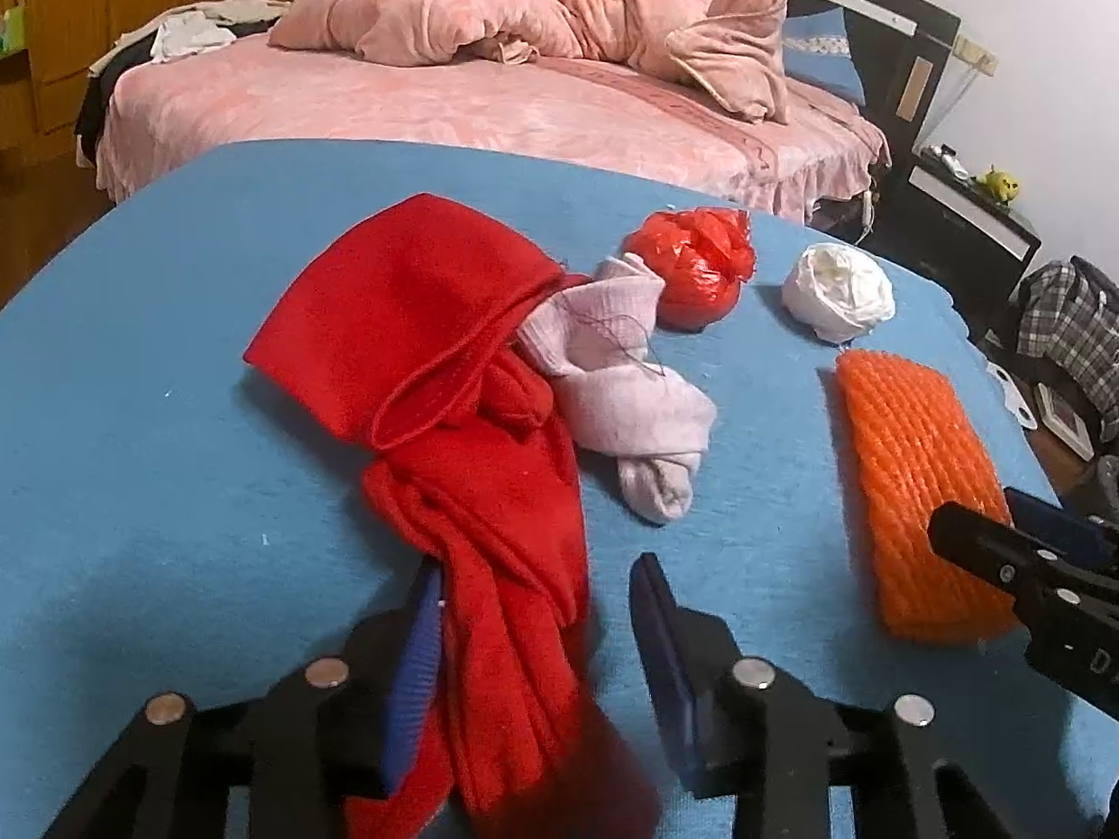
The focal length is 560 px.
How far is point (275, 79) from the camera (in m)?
0.602
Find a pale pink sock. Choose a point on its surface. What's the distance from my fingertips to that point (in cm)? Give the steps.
Where the fingertips would meet: at (539, 582), depth ≈ 13.1 cm
Pale pink sock: at (627, 405), depth ≈ 15.4 cm
Forward = object depth - fingertip depth = 15.4 - 13.1 = 2.3 cm
Right of the fingertips ≈ 2.4 cm
Down from the fingertips ≈ -4.4 cm
Straight-line distance = sqrt(forward^2 + right^2 + down^2) = sqrt(2.3^2 + 2.4^2 + (-4.4)^2) = 5.5 cm
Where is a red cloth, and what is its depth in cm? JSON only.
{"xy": [465, 422], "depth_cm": 13.7}
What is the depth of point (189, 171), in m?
0.290
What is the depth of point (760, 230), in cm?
32.9
